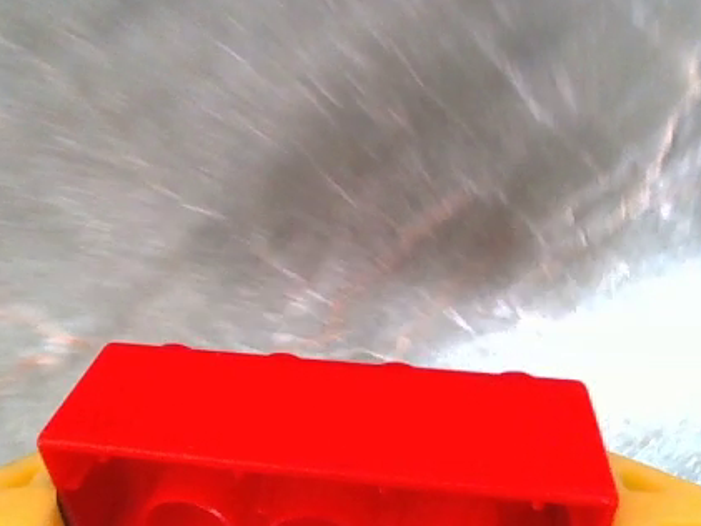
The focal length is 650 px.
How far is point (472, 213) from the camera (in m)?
0.122
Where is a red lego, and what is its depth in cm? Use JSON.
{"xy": [275, 495], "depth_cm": 7.4}
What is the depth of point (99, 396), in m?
0.075
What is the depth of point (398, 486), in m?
0.065
